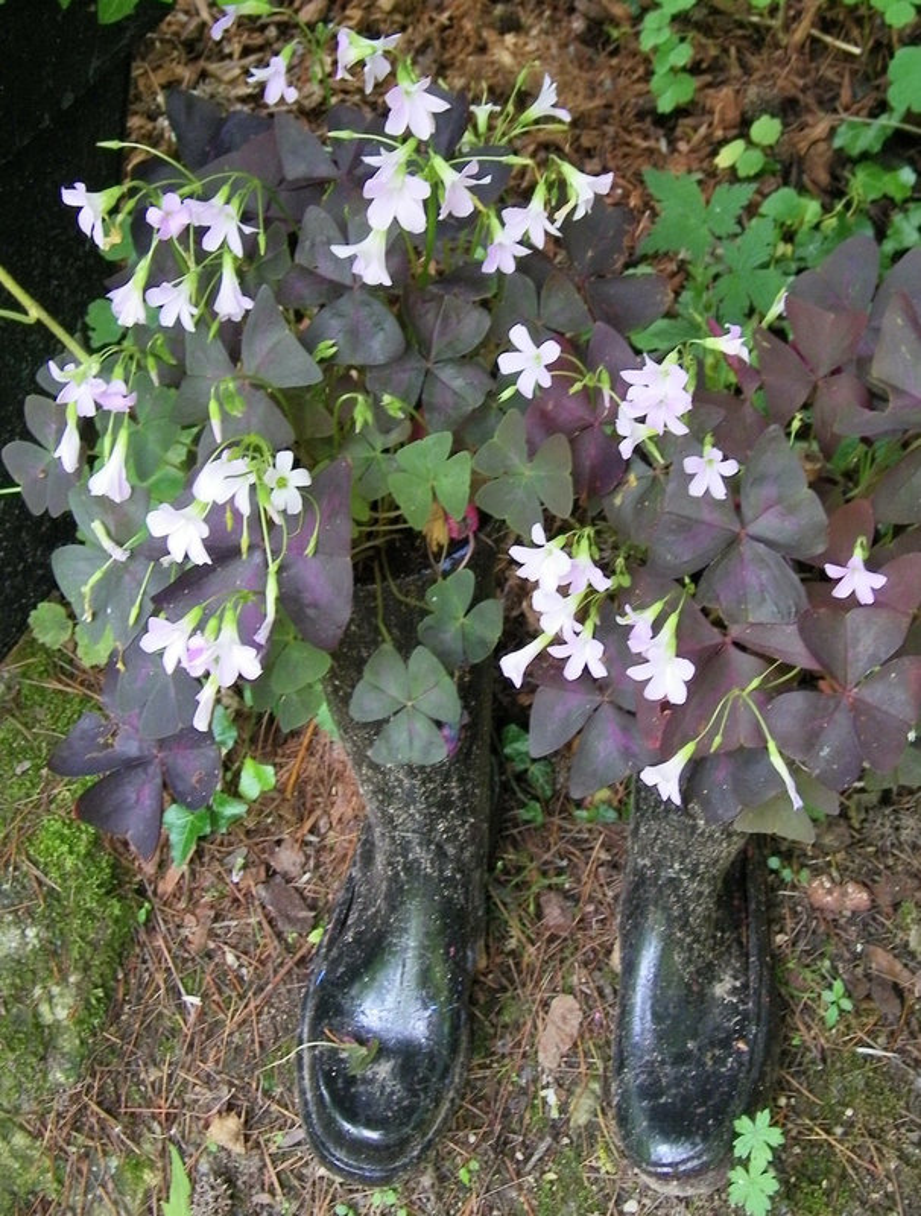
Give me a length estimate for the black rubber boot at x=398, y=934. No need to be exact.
0.36 meters

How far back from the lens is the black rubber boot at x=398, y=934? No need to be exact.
1.03 meters

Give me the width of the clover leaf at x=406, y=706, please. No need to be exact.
0.06 meters

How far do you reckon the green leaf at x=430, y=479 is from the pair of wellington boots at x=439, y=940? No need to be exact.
0.35 meters

